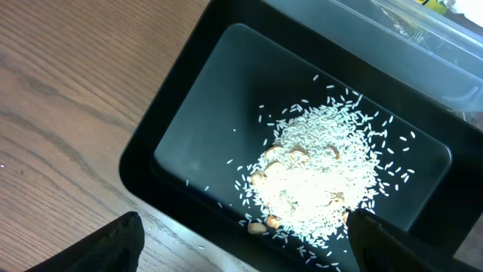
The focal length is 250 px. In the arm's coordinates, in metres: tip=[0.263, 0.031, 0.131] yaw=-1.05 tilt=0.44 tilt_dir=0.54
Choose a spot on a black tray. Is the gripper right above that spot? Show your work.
Black tray: at (253, 57)
Going straight down, the gripper lands at: (243, 169)
Gap right in the image ≈ 0.008 m
Gap up in the image ≈ 0.106 m
Image right, in the arm's axes = (cos(yaw), sin(yaw)) = (cos(-1.05), sin(-1.05)) = (0.498, -0.867)
Image up, in the arm's axes = (-sin(yaw), cos(yaw)) = (0.867, 0.498)
Move = gap right × image right + gap up × image up = 0.008 × (0.498, -0.867) + 0.106 × (0.867, 0.498) = (0.096, 0.046) m
New position = tip + move = (0.263, 0.031) + (0.096, 0.046) = (0.359, 0.077) m
Distance to move = √(0.096² + 0.046²) = 0.106 m
Lined up (within 0.02 m)? 0.106 ≥ 0.02, so no
